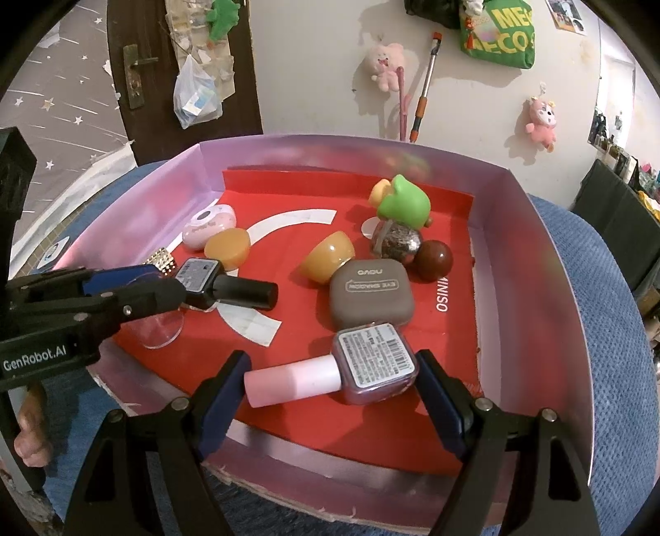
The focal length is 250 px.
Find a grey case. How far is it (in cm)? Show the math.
Position in the image: (367, 291)
Edge pixels: (329, 296), (411, 290)
Apparent size = sqrt((411 - 329)^2 + (296 - 290)^2) = 82 px
Actual size ≈ 4.6 cm
Distance from the camera = focal length * actual size / apparent size = 250 * 4.6 / 82 = 14.0 cm
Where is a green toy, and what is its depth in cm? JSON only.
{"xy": [404, 203], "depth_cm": 16.6}
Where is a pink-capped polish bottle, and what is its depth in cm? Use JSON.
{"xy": [372, 363], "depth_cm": 10.4}
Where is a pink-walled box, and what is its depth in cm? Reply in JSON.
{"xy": [535, 356], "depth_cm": 8.9}
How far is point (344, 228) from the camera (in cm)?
20.7
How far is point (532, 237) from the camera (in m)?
0.112
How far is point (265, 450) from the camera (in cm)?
10.1
